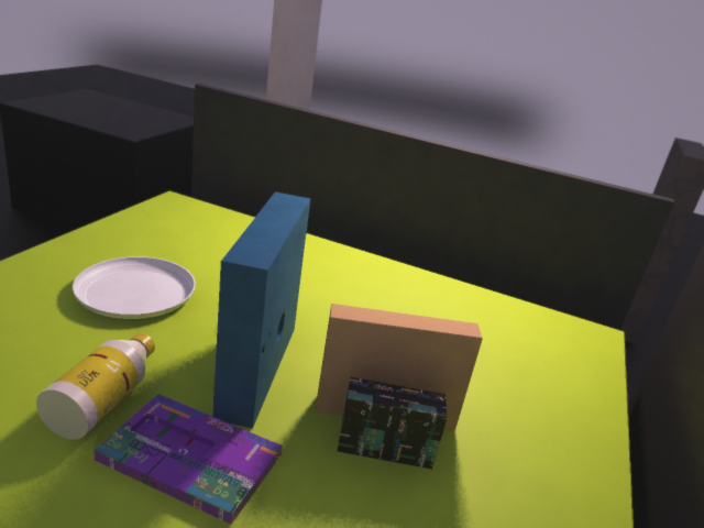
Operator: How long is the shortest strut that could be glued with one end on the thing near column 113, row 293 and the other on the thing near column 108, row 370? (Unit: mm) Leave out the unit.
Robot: 78
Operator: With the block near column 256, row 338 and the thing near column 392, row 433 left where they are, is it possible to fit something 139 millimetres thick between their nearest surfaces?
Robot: No.
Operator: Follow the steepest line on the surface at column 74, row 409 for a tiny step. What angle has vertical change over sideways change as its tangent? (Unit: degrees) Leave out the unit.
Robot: 89
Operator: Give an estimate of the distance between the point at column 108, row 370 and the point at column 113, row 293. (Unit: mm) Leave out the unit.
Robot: 255
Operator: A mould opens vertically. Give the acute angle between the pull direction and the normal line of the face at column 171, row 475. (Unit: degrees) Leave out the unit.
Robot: 0
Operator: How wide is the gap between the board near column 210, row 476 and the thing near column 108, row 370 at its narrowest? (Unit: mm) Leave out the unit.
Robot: 19
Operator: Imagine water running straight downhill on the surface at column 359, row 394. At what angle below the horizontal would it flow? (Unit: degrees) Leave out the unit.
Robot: 1
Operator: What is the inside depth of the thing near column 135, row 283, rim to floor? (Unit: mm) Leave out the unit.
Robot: 16
